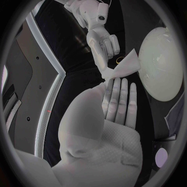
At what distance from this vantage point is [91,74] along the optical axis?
1055mm

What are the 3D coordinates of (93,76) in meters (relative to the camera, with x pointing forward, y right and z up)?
(1.006, -0.015, 0.266)

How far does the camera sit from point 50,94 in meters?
1.061

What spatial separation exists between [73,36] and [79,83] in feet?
2.598

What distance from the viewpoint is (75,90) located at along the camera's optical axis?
103.4 cm

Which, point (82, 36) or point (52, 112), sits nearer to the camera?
point (82, 36)

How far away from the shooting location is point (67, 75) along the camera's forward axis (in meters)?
1.497

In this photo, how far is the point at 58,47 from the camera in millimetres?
939

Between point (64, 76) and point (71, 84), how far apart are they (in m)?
0.567

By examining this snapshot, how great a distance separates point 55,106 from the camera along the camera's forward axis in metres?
1.108

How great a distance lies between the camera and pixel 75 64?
4.262 ft

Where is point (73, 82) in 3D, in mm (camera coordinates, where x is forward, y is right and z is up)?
(1180, -484, 205)

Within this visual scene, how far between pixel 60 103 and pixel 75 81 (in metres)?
0.546

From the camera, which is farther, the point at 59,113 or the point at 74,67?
the point at 74,67

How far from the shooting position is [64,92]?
1.171 metres

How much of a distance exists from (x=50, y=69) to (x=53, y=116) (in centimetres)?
93.1

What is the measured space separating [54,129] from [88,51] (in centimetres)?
151.4

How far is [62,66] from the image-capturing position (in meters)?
1.373

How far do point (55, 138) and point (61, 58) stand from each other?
155.1cm

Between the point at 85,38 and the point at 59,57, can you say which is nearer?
the point at 85,38

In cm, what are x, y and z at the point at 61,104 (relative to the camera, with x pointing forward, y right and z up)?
(104.5, -73.0, -19.5)
